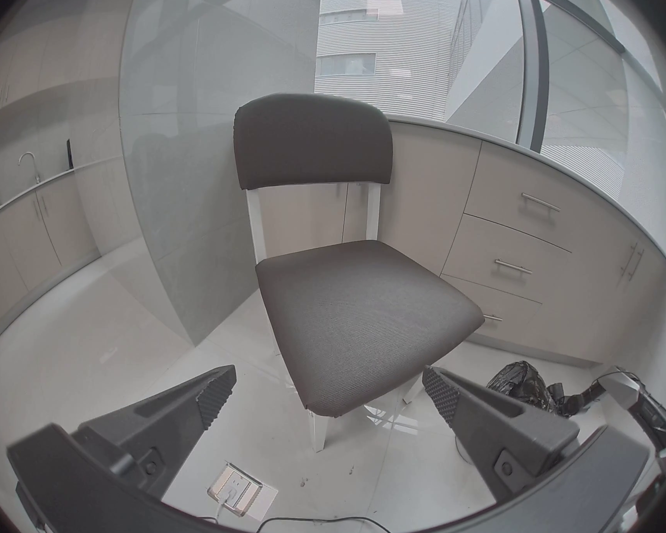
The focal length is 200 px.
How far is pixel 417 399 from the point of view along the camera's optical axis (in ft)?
1.944

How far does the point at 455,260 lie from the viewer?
0.625 meters

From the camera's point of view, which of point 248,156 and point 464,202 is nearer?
point 248,156

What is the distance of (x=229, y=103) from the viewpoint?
0.519 meters

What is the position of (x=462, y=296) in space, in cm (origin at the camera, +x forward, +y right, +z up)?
(37.1, 26.8, -6.0)

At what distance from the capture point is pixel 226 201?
0.675 metres

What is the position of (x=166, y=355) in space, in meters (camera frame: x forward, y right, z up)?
(0.610, -0.664, -0.357)

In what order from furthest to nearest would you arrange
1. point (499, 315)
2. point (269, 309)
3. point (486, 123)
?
point (486, 123) > point (499, 315) > point (269, 309)

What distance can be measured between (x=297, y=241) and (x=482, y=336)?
3.093ft

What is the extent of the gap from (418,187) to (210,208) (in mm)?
685

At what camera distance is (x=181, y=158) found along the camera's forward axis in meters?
0.448

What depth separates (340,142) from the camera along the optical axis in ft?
1.350

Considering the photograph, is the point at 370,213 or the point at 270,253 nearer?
the point at 370,213

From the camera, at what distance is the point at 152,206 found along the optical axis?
1.346 ft

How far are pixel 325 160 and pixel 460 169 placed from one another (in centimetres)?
39.3

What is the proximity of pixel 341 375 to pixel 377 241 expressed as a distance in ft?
1.395

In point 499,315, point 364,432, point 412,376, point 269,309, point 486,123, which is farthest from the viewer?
point 486,123

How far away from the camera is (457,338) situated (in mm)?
286

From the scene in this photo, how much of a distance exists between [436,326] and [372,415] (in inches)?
17.85

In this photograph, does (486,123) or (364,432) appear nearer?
(364,432)

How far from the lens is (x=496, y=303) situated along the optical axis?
24.77 inches

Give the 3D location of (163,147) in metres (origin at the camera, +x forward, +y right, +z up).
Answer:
(0.382, -0.448, 0.320)

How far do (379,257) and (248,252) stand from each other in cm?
64.8
